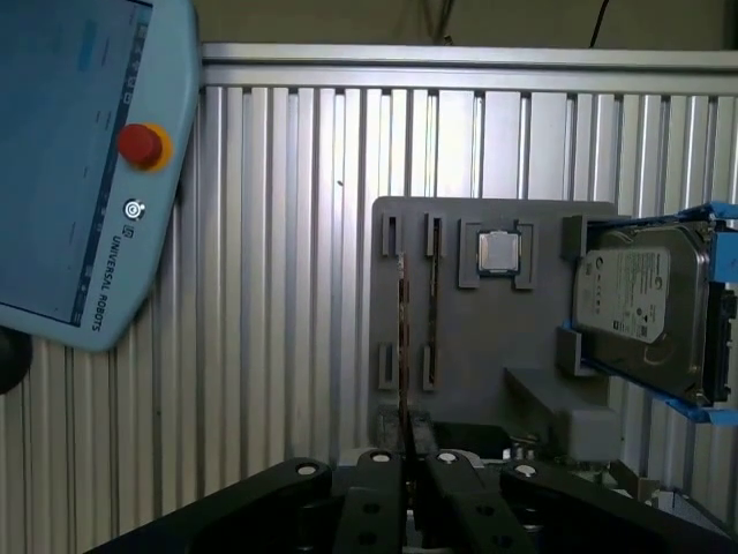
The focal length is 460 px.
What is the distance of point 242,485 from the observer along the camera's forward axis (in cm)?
9.8

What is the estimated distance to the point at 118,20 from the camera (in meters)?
0.348

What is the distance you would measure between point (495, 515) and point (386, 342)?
0.999 ft

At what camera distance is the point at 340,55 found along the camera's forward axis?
38.5 cm

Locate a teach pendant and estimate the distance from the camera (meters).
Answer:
(81, 162), 0.359 meters

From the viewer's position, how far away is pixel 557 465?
32.5 centimetres

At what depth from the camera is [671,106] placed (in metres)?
0.383

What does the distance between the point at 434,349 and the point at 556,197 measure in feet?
0.543

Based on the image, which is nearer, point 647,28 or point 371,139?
point 371,139

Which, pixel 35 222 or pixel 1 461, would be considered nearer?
pixel 35 222

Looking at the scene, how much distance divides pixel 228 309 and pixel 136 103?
7.02 inches

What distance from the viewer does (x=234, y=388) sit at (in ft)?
1.314

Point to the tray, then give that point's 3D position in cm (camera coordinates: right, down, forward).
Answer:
(519, 347), at (12.8, 5.7, 39.0)

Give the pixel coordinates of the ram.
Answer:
(403, 335)

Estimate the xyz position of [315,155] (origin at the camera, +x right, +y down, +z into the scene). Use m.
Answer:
(-0.046, -0.108, 0.390)

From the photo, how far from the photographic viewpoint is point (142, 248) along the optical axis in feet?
1.170

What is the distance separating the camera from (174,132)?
347 mm

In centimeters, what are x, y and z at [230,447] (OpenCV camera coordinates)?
(-12.4, 14.7, 40.4)

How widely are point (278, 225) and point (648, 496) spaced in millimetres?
329

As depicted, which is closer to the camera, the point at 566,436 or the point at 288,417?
the point at 566,436
